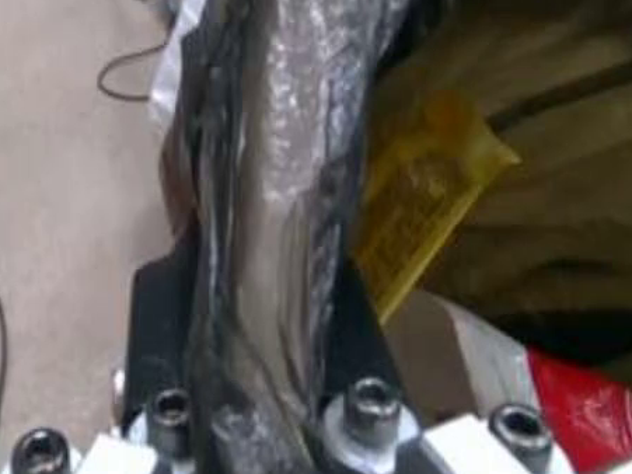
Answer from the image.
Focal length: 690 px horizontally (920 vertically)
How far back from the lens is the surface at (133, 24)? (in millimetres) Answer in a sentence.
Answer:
The camera sees the surface at (133, 24) at a depth of 1408 millimetres.
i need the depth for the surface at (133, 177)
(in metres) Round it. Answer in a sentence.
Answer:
The distance between the lens and the surface at (133, 177) is 1.03 metres.
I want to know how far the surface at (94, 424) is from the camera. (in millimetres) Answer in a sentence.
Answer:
In camera coordinates, the surface at (94, 424) has a depth of 712 millimetres.
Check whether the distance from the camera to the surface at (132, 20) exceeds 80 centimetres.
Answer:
yes
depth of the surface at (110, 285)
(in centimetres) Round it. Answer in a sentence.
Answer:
Measured from the camera, the surface at (110, 285) is 86 centimetres away.
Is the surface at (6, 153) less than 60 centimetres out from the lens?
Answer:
no
